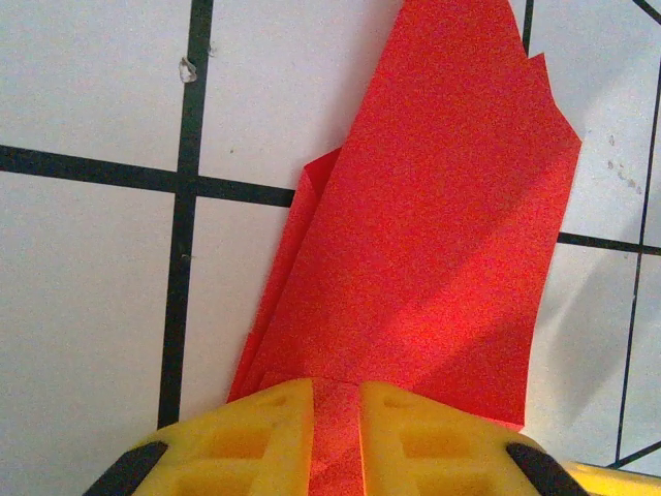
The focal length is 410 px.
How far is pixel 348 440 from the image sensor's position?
99 mm

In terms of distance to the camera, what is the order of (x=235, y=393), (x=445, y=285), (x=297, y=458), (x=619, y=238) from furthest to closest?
(x=619, y=238) > (x=445, y=285) > (x=235, y=393) > (x=297, y=458)

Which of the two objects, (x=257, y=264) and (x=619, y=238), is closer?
(x=257, y=264)

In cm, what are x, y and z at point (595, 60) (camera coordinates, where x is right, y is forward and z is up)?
(10.0, 15.2, 7.1)

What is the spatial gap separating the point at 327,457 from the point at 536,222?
0.322 ft

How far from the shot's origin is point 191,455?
61 millimetres

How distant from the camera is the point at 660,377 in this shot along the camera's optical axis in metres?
0.207

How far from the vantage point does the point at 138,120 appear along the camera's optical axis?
72 millimetres

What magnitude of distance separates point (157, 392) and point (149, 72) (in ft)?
0.194

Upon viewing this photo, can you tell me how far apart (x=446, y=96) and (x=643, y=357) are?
0.174 meters

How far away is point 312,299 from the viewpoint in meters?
0.092

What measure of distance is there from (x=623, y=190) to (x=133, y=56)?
18.8 cm

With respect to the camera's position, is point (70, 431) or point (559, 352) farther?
point (559, 352)

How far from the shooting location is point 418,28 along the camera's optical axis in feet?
0.334

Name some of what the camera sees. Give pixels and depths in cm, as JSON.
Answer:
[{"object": "part-folded red sheet", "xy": [434, 238], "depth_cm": 11.1}]

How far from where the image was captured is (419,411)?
7.4cm

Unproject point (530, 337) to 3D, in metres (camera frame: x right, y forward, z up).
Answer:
(0.069, 0.139, -0.030)

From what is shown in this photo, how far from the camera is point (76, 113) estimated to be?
0.067 meters
